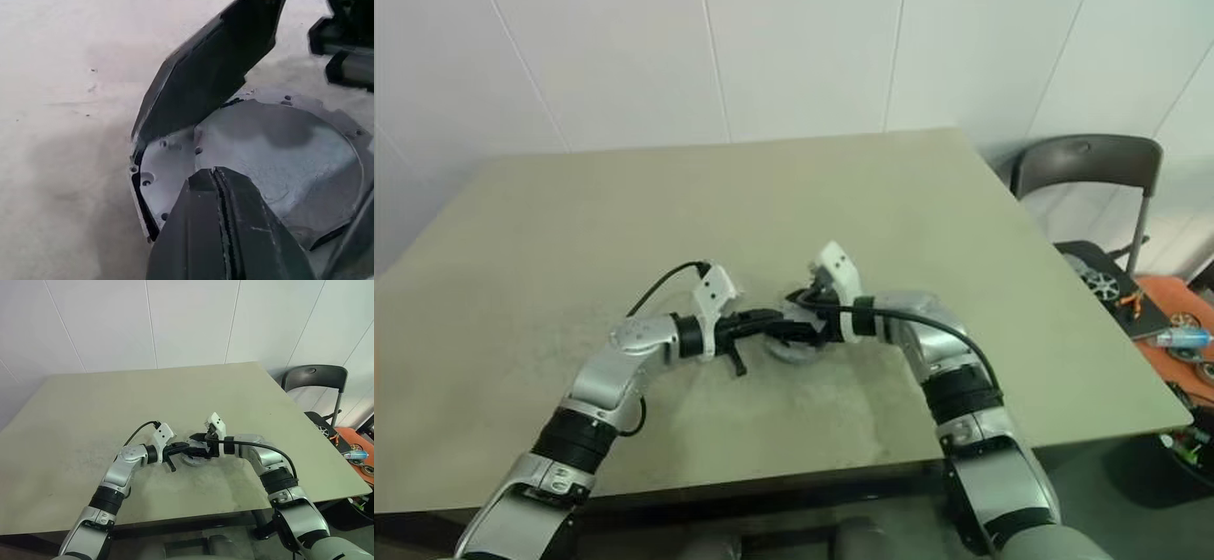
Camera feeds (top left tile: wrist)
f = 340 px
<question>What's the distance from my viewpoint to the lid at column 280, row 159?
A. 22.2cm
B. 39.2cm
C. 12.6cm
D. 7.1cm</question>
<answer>C</answer>
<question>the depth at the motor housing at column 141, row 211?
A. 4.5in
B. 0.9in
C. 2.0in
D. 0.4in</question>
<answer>A</answer>
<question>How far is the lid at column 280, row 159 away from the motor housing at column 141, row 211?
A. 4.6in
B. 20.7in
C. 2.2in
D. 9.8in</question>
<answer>C</answer>
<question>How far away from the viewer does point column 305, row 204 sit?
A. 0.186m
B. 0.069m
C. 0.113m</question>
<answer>C</answer>
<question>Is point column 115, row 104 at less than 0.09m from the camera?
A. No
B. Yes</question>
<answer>A</answer>
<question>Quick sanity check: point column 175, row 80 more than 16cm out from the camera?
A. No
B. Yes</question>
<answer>A</answer>
